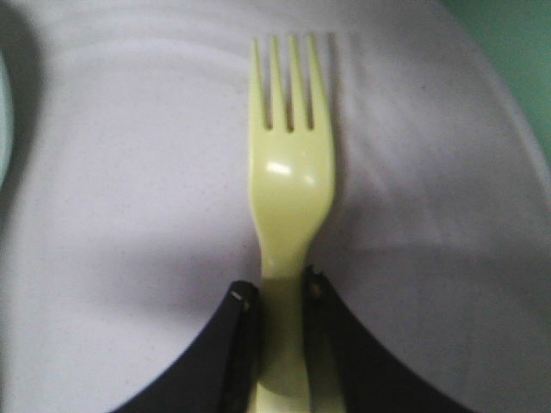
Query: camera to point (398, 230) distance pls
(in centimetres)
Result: Estimated at 12.6 cm.
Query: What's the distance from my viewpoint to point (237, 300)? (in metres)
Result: It's roughly 0.099 m from the lens.
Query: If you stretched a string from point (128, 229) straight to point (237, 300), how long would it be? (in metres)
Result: Approximately 0.052 m.
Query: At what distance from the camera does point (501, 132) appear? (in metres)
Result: 0.114 m, roughly.
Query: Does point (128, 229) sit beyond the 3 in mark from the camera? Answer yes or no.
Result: yes
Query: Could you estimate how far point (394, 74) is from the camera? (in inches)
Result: Roughly 4.7 in from the viewpoint.
